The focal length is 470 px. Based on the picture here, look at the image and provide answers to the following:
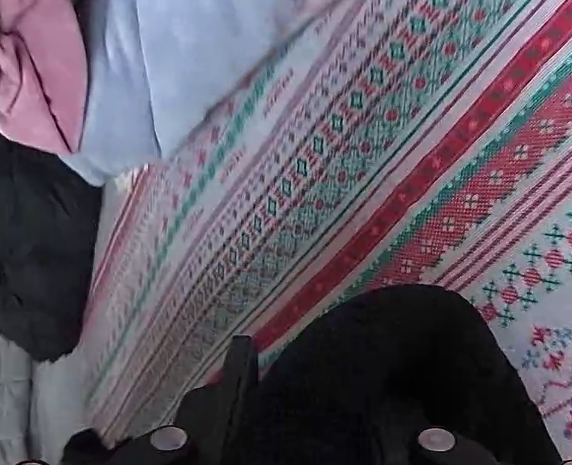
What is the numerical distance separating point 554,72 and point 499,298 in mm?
95

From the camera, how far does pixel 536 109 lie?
0.533 ft

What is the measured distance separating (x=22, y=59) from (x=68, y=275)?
43.1cm

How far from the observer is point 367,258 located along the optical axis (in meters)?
0.229

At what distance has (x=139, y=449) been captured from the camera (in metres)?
0.078

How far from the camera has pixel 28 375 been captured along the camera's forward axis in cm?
90.8

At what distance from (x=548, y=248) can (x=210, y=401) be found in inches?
5.38

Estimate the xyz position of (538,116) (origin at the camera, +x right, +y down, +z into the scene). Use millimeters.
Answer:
(100, -45, 162)

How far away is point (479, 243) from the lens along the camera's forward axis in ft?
0.601

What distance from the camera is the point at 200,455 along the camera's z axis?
0.080m

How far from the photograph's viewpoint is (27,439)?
32.25 inches

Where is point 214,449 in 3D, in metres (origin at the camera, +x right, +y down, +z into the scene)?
(-0.014, 0.041, 0.081)

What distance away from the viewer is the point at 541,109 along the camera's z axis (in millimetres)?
161

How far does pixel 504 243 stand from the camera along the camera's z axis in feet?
0.572

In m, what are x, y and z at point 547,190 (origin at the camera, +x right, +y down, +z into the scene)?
(0.101, -0.016, 0.160)
